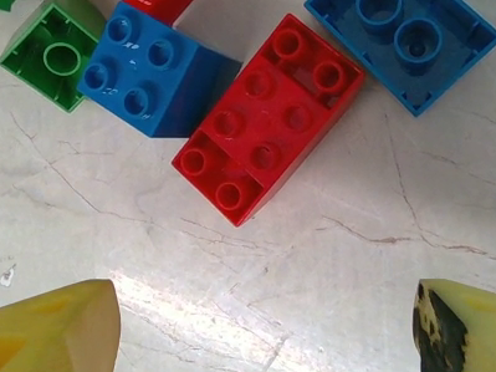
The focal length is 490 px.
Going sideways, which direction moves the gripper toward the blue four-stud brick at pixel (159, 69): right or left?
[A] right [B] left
B

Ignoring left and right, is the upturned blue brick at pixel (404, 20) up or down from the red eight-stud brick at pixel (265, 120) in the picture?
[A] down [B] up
B

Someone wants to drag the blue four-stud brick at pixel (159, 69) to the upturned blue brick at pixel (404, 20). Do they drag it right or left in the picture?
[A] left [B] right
B

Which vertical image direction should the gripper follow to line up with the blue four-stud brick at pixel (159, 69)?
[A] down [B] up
B

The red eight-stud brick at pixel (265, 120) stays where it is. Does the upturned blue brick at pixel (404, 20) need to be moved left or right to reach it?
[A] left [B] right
A

